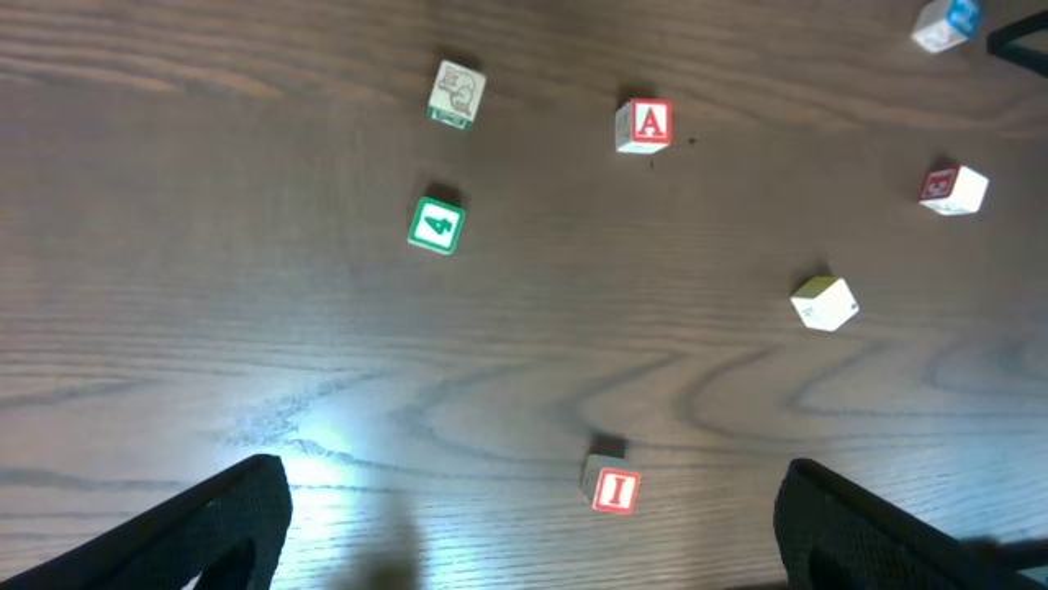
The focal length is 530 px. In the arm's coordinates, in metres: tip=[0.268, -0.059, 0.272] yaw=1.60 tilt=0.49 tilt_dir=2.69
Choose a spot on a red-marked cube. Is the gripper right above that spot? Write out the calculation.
Red-marked cube: pixel (609, 477)
Going straight down, the gripper lands at: (430, 334)
Error right in the picture ≈ 0.122 m
Error up in the picture ≈ -0.100 m
Picture right, in the arm's axes = (cos(yaw), sin(yaw)) = (cos(1.60), sin(1.60)) = (-0.029, 1.000)
Picture up, in the arm's axes = (-sin(yaw), cos(yaw)) = (-1.000, -0.029)
Move = error right * picture right + error up * picture up = 0.122 * (-0.029, 1.000) + (-0.100) * (-1.000, -0.029) = (0.096, 0.125) m
Target = tip + move = (0.268, -0.059) + (0.096, 0.125) = (0.364, 0.066) m
Length of the move = sqrt(0.096^2 + 0.125^2) = 0.158 m
Lined up (within 0.02 m)? 0.158 >= 0.02, so no
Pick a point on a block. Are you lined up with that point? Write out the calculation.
Block: pixel (645, 113)
Going straight down, the gripper lands at: (430, 334)
Error right in the picture ≈ 0.143 m
Error up in the picture ≈ 0.153 m
Picture right, in the arm's axes = (cos(yaw), sin(yaw)) = (cos(1.60), sin(1.60)) = (-0.029, 1.000)
Picture up, in the arm's axes = (-sin(yaw), cos(yaw)) = (-1.000, -0.029)
Move = error right * picture right + error up * picture up = 0.143 * (-0.029, 1.000) + 0.153 * (-1.000, -0.029) = (-0.157, 0.139) m
Target = tip + move = (0.268, -0.059) + (-0.157, 0.139) = (0.111, 0.080) m
Length of the move = sqrt((-0.157)^2 + 0.139^2) = 0.210 m
Lined up (within 0.02 m)? 0.210 >= 0.02, so no
